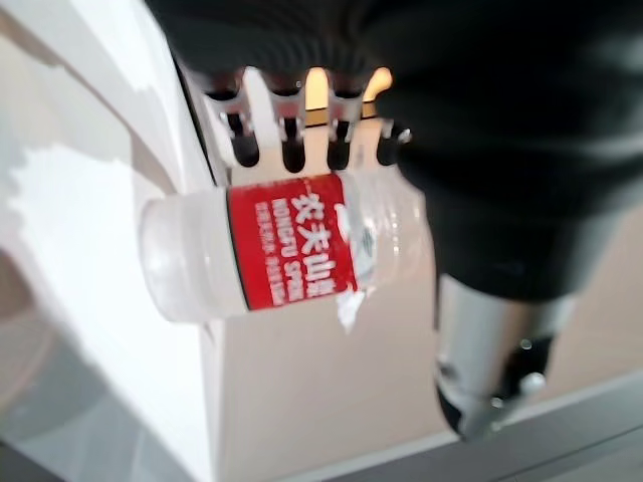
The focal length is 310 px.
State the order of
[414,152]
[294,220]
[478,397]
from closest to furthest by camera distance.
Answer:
[414,152] → [478,397] → [294,220]

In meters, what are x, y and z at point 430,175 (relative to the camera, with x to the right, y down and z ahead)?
(0.020, -0.017, 0.063)

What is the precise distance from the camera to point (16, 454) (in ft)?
0.200

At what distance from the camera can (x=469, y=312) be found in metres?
0.078

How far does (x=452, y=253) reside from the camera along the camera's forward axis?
0.071m

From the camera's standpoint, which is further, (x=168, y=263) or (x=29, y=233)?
(x=168, y=263)

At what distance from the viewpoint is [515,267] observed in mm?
65

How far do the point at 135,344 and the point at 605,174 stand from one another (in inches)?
5.42

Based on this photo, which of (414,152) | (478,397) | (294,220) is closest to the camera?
(414,152)

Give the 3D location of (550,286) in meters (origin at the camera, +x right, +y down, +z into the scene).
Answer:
(0.046, 0.006, 0.066)

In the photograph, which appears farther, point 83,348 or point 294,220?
point 294,220

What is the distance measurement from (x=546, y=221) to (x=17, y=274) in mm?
105

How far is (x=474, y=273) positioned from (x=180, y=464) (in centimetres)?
15.3

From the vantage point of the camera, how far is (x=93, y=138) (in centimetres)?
10.5

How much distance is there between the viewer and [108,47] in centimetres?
12.8

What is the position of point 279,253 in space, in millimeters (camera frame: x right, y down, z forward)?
(-19, -2, 125)

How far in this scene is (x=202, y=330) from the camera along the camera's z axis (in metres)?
0.210

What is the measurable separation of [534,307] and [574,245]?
17mm

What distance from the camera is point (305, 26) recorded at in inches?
2.46

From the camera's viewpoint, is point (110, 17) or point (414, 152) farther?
point (110, 17)

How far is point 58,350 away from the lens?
0.247 feet

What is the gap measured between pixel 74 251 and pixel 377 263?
0.342 feet

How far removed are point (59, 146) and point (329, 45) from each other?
7.7 cm
